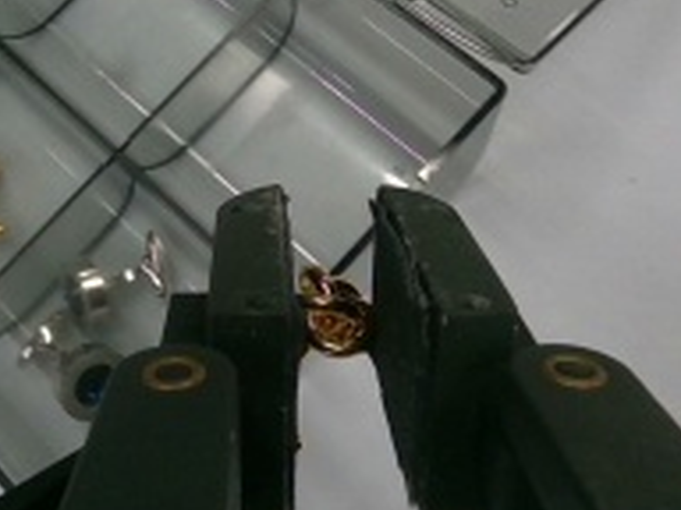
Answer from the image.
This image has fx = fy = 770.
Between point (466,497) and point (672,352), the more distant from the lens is point (672,352).
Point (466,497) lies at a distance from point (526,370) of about 17 mm.
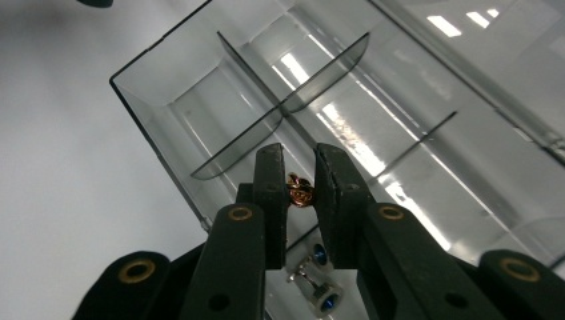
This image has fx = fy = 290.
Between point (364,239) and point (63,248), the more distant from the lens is point (63,248).
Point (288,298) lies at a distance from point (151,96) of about 151 mm.
